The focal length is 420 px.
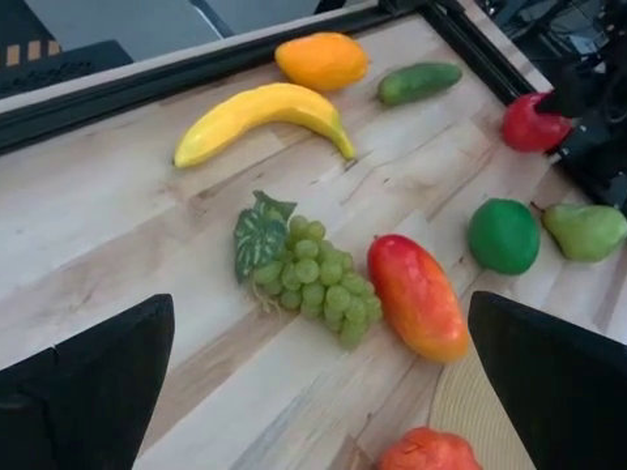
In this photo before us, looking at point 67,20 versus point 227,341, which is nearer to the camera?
point 227,341

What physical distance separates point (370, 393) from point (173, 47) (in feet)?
5.147

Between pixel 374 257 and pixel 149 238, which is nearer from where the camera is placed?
pixel 149 238

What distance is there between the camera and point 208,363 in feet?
0.969

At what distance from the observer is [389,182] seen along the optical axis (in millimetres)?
476

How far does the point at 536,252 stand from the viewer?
455mm

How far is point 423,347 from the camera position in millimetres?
355

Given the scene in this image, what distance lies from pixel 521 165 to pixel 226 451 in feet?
1.821

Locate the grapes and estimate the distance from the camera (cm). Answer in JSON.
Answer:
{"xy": [312, 274], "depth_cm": 31.6}

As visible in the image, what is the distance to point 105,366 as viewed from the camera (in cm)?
7.1

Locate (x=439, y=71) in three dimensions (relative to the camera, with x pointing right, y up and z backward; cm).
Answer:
(16.4, 21.5, -56.7)

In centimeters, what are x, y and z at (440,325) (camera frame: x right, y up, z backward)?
(10.2, -7.3, -34.8)

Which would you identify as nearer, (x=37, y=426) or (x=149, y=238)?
(x=37, y=426)

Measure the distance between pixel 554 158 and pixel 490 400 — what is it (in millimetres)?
442

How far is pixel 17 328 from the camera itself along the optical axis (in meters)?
0.249

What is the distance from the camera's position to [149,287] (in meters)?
0.299

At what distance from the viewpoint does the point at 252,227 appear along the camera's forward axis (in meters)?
0.330

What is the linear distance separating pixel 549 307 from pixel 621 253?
0.740 feet
